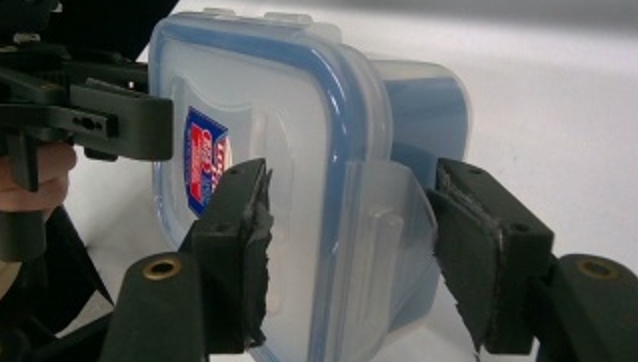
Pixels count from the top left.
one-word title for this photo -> Gripping
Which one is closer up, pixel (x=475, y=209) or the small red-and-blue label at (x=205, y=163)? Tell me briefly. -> Should be pixel (x=475, y=209).
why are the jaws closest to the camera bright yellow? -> They're black, not yellow.
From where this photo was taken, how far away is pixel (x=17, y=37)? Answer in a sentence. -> I'd estimate 0.200 metres.
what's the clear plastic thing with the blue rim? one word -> container
